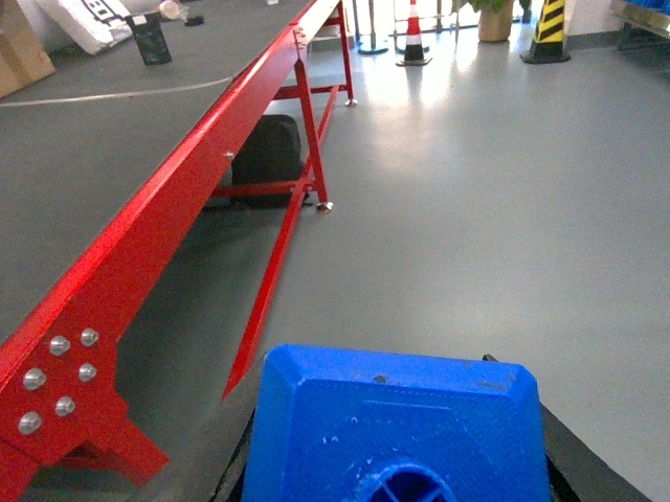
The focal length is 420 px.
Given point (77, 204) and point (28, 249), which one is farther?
point (77, 204)

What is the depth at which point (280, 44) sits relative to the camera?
4.287 ft

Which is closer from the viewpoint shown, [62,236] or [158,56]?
[62,236]

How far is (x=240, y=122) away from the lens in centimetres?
97.8

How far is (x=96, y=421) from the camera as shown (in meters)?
0.479

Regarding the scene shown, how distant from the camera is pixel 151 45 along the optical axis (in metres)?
1.212

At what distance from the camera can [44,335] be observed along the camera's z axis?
0.418m

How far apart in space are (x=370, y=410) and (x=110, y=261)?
546 millimetres

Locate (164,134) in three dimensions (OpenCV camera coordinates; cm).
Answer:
(-34.1, -24.2, 80.4)

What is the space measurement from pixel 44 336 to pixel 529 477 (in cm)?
48.5

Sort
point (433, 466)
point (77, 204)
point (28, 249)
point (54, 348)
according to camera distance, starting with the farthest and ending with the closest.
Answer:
point (77, 204) → point (28, 249) → point (54, 348) → point (433, 466)

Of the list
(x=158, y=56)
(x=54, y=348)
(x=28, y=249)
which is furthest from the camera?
(x=158, y=56)

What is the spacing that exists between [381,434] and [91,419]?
1.724ft

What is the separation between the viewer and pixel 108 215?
583mm

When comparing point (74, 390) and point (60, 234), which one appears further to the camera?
point (60, 234)

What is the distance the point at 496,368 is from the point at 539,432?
0.037ft

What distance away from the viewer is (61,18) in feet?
4.650

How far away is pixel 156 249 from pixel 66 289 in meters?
0.173

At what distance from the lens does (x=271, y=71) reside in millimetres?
1209

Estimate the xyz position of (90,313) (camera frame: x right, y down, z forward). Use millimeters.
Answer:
(-289, 60, 481)

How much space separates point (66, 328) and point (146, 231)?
193 mm

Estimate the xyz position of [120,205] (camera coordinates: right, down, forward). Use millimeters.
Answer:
(-319, -80, 604)

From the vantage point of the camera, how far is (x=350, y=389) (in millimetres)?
63
